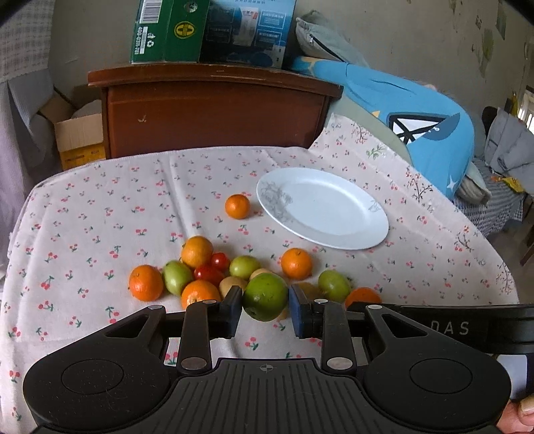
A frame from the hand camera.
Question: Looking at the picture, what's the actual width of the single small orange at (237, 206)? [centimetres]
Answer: 3.2 cm.

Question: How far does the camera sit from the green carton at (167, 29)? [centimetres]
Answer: 26.1 cm.

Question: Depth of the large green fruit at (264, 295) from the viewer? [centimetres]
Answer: 13.9 cm.

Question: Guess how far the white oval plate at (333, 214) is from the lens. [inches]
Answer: 13.8 in.

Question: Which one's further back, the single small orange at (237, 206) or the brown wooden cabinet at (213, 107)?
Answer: The brown wooden cabinet.

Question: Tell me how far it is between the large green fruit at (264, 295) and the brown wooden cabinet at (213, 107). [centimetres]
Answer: 37.1 cm.

